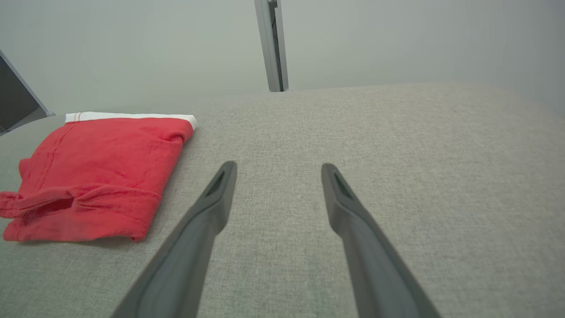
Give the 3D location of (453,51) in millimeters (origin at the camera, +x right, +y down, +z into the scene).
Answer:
(452, -273, 542)

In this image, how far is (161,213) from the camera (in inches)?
7.55

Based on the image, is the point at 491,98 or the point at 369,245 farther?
the point at 491,98

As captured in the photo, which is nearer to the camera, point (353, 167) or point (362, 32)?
point (353, 167)

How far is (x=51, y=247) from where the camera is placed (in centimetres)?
17.9

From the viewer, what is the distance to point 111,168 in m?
0.20

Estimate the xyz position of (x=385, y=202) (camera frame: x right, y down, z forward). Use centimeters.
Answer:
(8.5, 3.7, 17.4)

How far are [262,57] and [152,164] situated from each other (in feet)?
1.70

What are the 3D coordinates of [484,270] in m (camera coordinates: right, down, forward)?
(0.129, 0.072, 0.129)

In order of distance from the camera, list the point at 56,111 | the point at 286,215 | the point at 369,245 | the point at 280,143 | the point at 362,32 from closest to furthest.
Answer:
the point at 369,245 → the point at 286,215 → the point at 280,143 → the point at 362,32 → the point at 56,111

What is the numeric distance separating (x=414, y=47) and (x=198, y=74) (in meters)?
0.62

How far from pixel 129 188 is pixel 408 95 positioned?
364 millimetres

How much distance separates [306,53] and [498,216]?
572 mm

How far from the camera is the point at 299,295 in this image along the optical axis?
0.13 meters

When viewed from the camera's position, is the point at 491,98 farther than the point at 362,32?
No

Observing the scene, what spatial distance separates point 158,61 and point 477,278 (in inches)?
32.57

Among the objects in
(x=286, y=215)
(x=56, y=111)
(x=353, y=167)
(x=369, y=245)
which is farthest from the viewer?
(x=56, y=111)

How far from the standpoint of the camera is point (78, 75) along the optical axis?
72.9 centimetres

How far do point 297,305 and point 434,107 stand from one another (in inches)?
11.35

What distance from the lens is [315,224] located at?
16.6 centimetres

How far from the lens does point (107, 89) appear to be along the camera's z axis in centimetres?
75.1

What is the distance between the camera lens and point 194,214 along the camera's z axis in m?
0.07

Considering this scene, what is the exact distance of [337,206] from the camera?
0.272 ft
